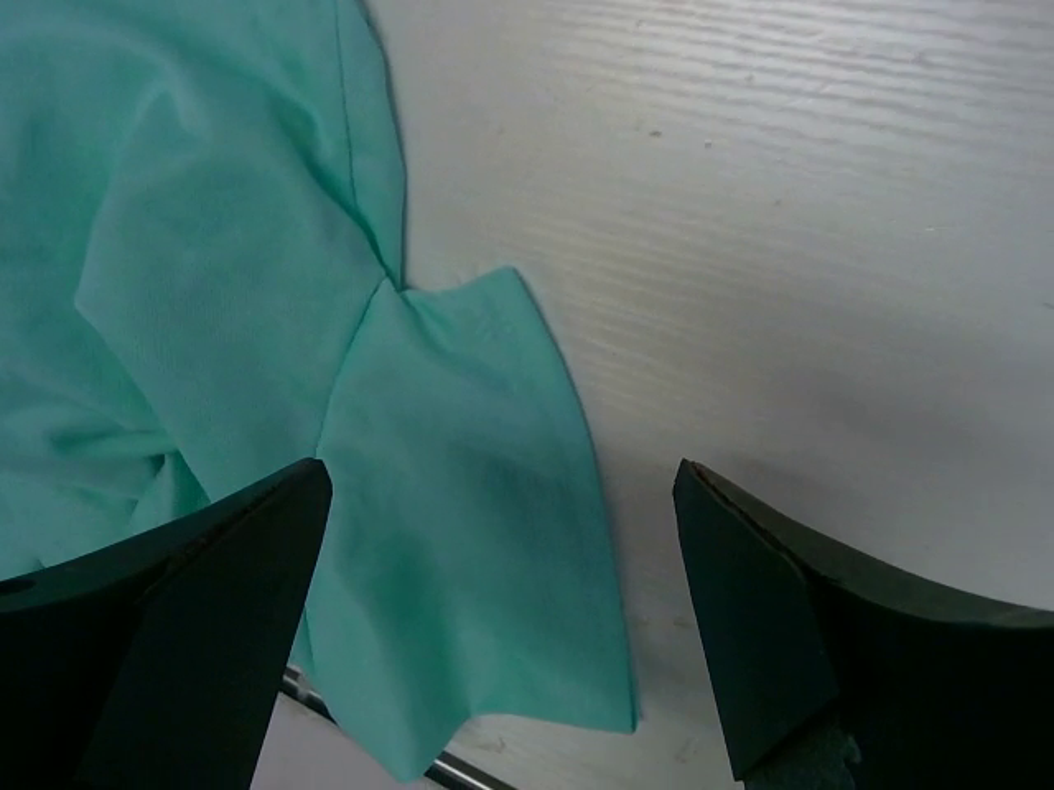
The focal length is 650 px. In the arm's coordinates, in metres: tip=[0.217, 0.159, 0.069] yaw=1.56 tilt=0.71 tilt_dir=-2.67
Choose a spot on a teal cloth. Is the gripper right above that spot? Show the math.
Teal cloth: at (209, 321)
Where the gripper would land: (572, 414)
Offset right in the picture ≈ -0.107 m
Offset up in the picture ≈ 0.027 m
Picture right, in the arm's axes = (cos(yaw), sin(yaw)) = (cos(1.56), sin(1.56)) = (0.011, 1.000)
Picture up, in the arm's axes = (-sin(yaw), cos(yaw)) = (-1.000, 0.011)
Move = offset right * picture right + offset up * picture up = -0.107 * (0.011, 1.000) + 0.027 * (-1.000, 0.011) = (-0.028, -0.107) m
New position = tip + move = (0.217, 0.159) + (-0.028, -0.107) = (0.189, 0.052) m
Length of the move = sqrt((-0.028)^2 + (-0.107)^2) = 0.111 m
Lined up (within 0.02 m)? 0.111 >= 0.02, so no
